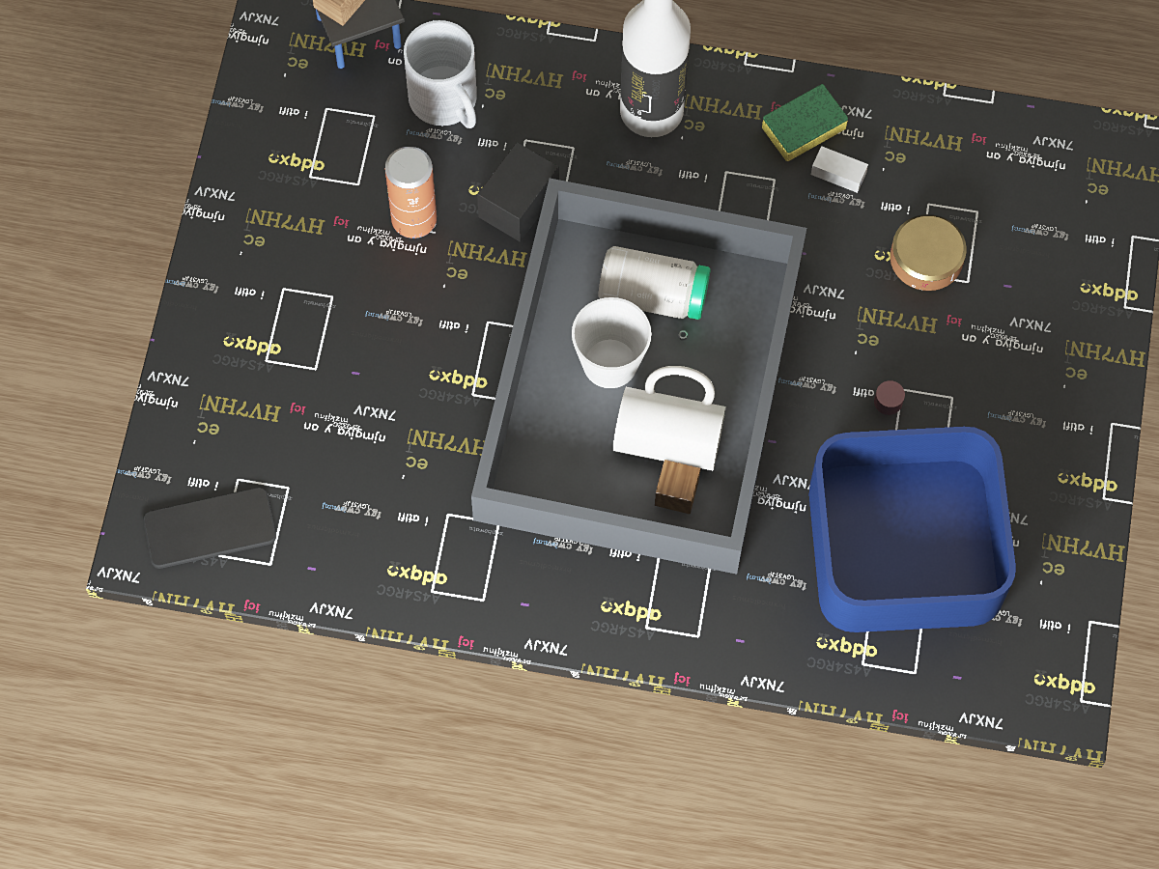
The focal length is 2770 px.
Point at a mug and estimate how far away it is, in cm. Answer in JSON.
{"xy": [670, 423], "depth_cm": 306.2}
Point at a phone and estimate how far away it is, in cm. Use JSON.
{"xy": [209, 527], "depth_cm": 308.3}
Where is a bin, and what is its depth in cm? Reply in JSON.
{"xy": [911, 529], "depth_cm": 309.3}
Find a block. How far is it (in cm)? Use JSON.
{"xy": [839, 169], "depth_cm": 324.2}
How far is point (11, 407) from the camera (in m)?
3.947
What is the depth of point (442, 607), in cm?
305.8
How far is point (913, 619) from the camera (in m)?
3.020
